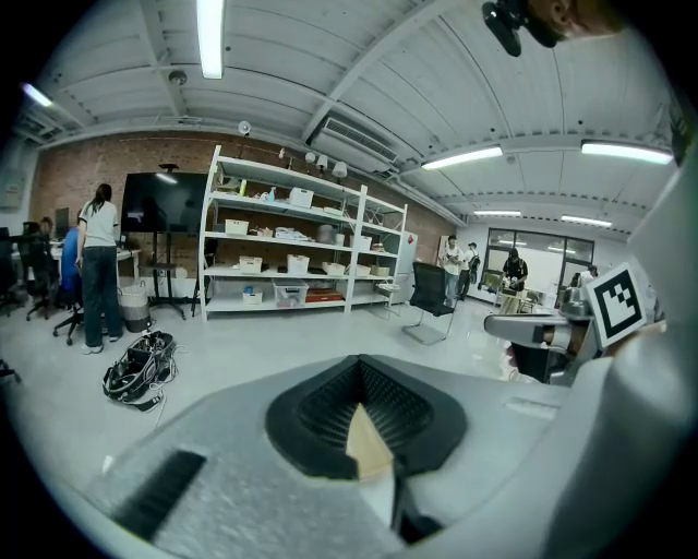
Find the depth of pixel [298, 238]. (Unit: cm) 226.6
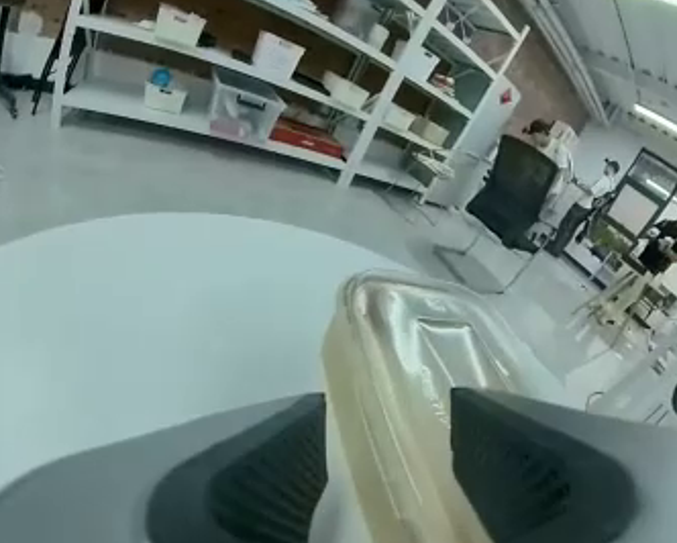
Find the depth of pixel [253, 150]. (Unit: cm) 240.3
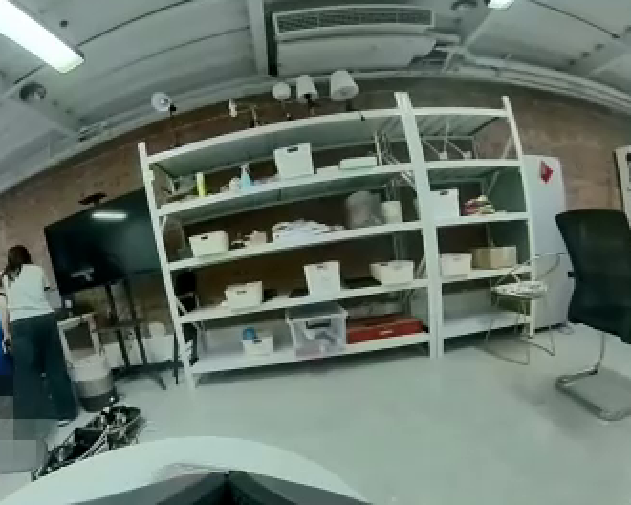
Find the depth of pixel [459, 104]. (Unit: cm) 330.2
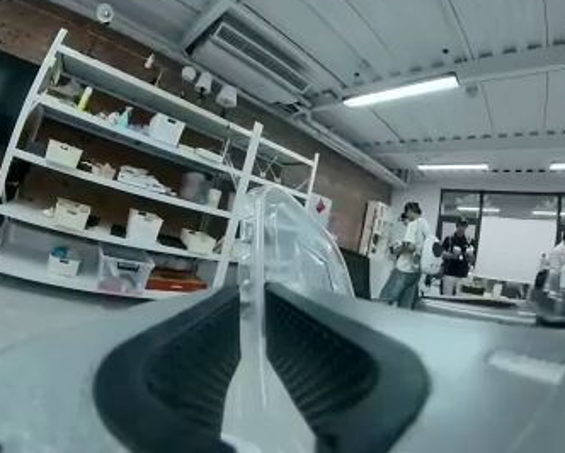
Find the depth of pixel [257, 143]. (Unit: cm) 275.8
